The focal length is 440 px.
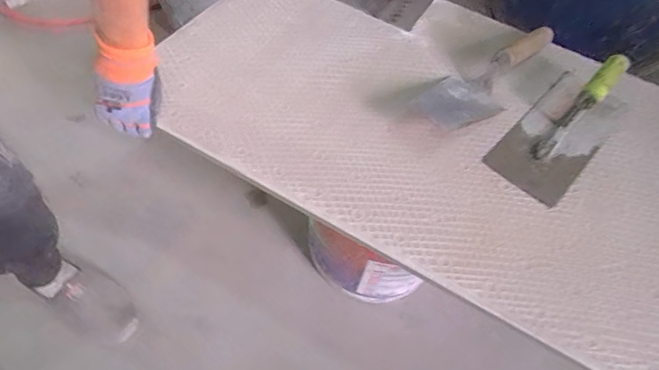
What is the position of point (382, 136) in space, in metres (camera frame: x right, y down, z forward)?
(0.071, -0.065, 0.591)

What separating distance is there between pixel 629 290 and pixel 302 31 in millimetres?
568

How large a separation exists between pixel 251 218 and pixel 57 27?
800 mm

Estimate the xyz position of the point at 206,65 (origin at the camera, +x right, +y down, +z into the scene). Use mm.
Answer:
(-183, -179, 654)

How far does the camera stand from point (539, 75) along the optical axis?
2.198 ft

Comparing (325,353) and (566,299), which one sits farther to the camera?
(325,353)

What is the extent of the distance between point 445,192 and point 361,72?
0.766 ft

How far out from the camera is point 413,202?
20.95 inches

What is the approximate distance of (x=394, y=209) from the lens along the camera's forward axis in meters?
0.53

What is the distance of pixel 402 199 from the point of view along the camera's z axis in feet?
1.76

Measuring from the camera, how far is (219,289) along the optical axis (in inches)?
33.39

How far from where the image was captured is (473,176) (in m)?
0.56

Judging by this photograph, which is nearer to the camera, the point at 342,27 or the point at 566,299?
the point at 566,299

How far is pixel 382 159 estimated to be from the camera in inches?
22.30

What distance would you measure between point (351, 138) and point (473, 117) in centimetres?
16.8

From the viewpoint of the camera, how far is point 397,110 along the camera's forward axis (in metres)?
0.62

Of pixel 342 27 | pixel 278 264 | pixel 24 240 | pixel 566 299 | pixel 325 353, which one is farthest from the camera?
pixel 278 264

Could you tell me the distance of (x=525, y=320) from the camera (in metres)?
0.46

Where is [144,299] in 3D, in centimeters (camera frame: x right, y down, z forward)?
(-34.5, 21.3, 81.8)

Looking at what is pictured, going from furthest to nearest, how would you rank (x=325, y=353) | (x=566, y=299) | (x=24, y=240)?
1. (x=325, y=353)
2. (x=24, y=240)
3. (x=566, y=299)

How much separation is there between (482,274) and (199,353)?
0.54 meters

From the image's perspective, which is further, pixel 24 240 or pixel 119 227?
pixel 119 227

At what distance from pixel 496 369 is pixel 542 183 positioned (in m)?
0.38
